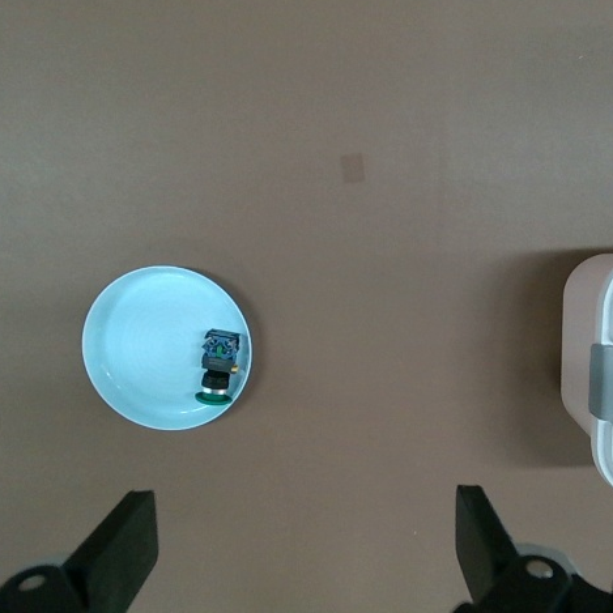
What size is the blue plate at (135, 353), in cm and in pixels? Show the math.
Real size: about 18.9 cm
Opposite edges: (86, 315), (248, 380)
Size in pixels = sqrt((248 - 86)^2 + (380 - 315)^2) = 175 px
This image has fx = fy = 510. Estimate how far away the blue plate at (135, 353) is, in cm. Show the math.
Distance = focal length * real size / size in pixels = 510 * 18.9 / 175 = 55.1 cm
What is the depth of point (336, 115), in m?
0.53
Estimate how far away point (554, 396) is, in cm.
58.4
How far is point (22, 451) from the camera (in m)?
0.59
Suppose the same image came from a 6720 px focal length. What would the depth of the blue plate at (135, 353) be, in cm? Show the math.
Distance = focal length * real size / size in pixels = 6720 * 18.9 / 175 = 725.8 cm
